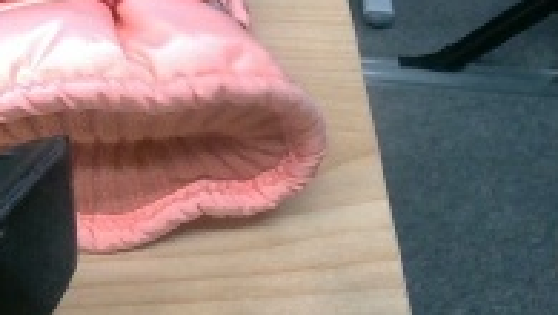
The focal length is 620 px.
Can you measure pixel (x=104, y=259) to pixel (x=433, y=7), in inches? The estimated distance from pixel (x=433, y=7) to pixel (x=104, y=259) is 57.9 in.
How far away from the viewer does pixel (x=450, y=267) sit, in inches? The image puts pixel (x=450, y=267) at a depth of 37.4 in.
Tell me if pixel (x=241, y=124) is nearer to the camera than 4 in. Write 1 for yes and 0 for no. 0
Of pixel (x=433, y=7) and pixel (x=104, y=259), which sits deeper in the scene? Seen from the camera, of pixel (x=433, y=7) and pixel (x=104, y=259) the further one is pixel (x=433, y=7).
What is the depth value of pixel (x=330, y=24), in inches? Along the camera's viewing axis, pixel (x=330, y=24) is 9.7 in out.
